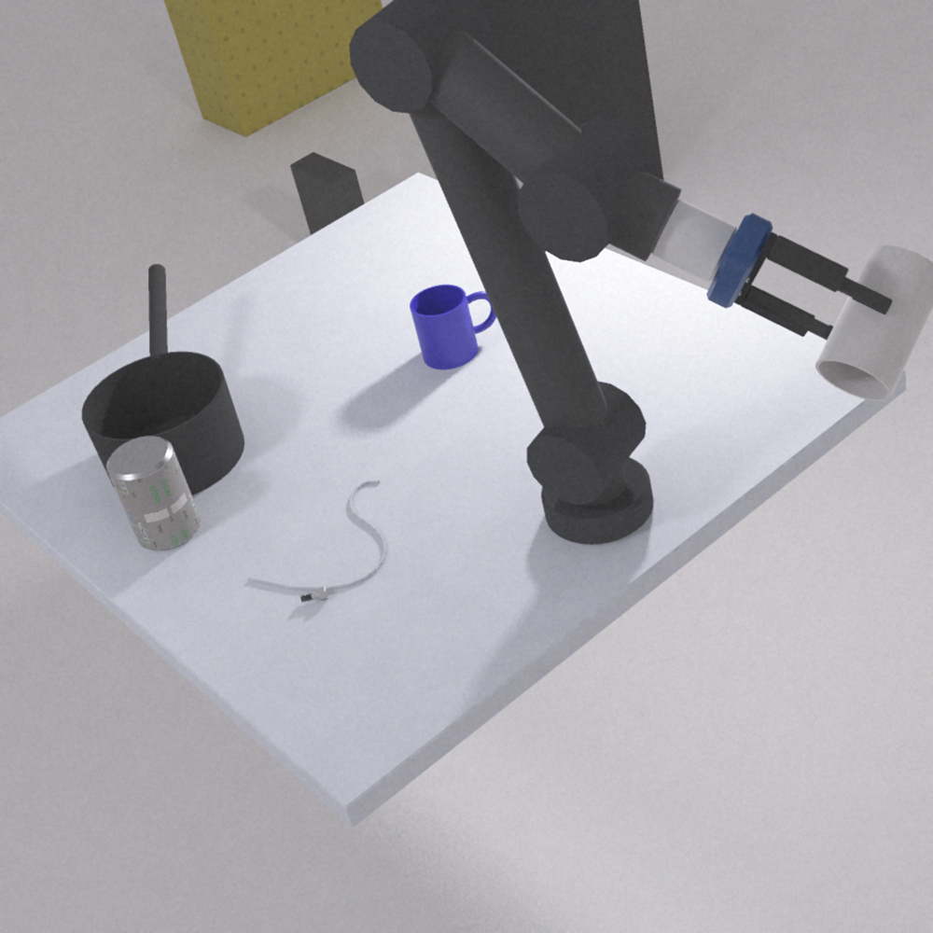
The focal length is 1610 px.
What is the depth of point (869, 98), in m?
3.997
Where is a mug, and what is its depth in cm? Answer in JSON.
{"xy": [447, 325], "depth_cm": 190.5}
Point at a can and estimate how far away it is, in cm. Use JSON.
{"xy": [154, 493], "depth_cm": 172.7}
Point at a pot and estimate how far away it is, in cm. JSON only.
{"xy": [168, 403], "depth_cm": 195.9}
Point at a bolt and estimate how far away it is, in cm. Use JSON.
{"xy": [315, 595], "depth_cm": 165.7}
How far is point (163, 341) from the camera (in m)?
1.940
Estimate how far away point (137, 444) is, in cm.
175.4
